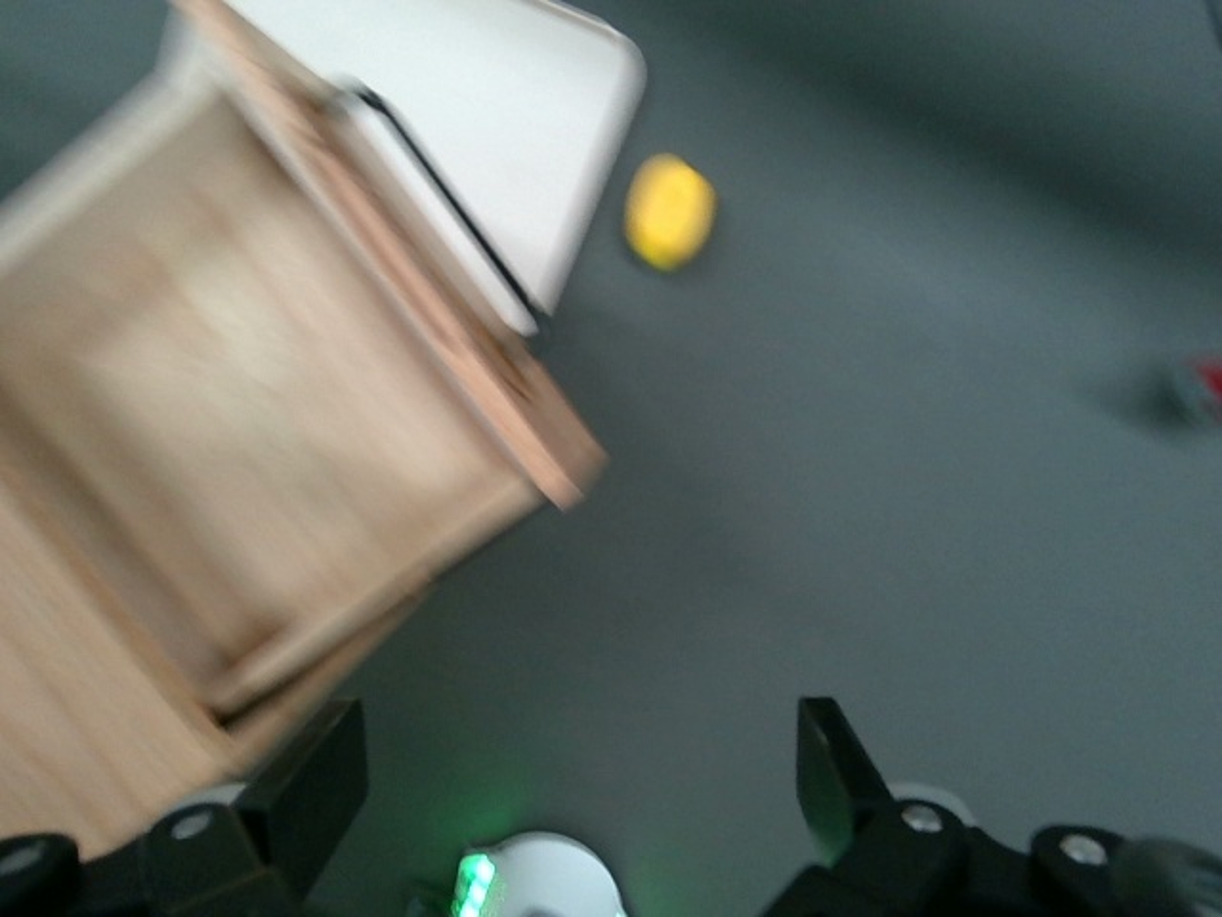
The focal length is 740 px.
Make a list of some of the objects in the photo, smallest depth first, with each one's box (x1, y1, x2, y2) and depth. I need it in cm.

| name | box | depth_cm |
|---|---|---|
| wooden drawer box | [0, 0, 601, 854] | 42.6 |
| yellow lemon | [624, 153, 716, 271] | 59.7 |
| white tray | [231, 0, 645, 311] | 62.8 |

